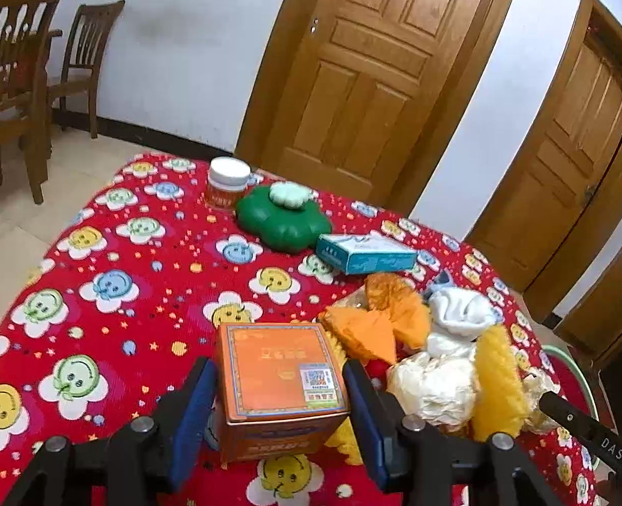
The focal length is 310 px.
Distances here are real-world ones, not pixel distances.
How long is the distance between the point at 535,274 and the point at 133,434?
250.7 centimetres

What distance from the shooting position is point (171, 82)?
1.40 m

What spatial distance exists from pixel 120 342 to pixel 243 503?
0.367 ft

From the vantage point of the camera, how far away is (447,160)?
140.6cm

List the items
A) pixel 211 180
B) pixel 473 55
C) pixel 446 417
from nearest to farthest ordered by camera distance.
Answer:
pixel 446 417, pixel 211 180, pixel 473 55

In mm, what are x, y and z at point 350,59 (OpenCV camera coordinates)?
(229, -1031, 1414)

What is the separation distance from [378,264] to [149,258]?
19.2 centimetres

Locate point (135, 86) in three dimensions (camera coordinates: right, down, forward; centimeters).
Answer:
(-97.8, -100.3, 140.9)

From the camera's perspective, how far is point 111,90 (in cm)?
142.1

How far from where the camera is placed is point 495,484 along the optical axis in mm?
47

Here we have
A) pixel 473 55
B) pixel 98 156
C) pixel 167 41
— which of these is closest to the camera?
pixel 473 55

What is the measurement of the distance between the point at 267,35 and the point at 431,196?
1145mm

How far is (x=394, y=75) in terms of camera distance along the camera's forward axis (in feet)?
4.65

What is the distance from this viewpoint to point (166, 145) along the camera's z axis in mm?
1604

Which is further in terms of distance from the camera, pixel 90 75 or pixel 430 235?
pixel 90 75

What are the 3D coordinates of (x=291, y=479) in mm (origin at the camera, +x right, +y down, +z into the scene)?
(-7, 114, 127)

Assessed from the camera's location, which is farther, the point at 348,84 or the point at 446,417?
the point at 348,84

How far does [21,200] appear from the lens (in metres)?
0.92

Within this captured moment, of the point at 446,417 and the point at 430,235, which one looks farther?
the point at 430,235

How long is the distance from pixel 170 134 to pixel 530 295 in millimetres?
2635

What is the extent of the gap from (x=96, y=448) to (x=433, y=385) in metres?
0.17

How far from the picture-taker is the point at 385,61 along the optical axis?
4.546 feet

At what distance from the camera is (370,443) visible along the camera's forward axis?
7.3cm
